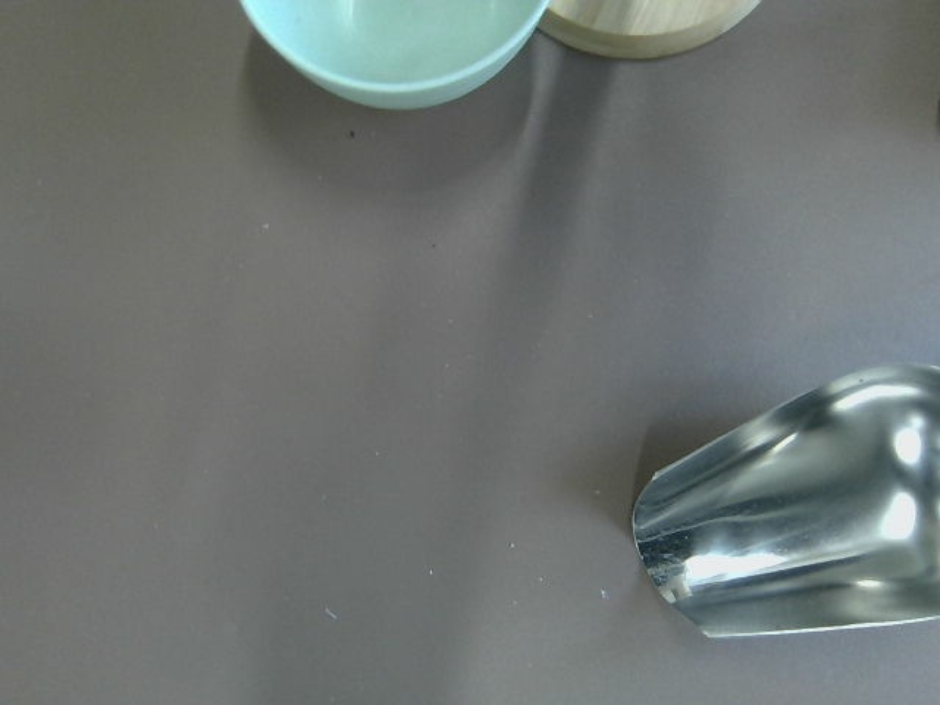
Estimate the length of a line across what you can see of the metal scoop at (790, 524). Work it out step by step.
Real size ≈ 9.8 cm
Edge pixels: (782, 404), (798, 632)
Size in the image = sqrt((798 - 782)^2 + (632 - 404)^2) = 229 px
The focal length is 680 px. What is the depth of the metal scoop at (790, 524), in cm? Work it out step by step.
Distance = focal length * real size / size in the image = 680 * 9.8 / 229 = 29.1 cm
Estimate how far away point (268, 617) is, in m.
0.30
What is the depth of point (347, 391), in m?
0.31
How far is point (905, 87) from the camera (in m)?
0.32
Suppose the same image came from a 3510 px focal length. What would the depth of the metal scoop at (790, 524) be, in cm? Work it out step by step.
Distance = focal length * real size / size in the image = 3510 * 9.8 / 229 = 150.2 cm
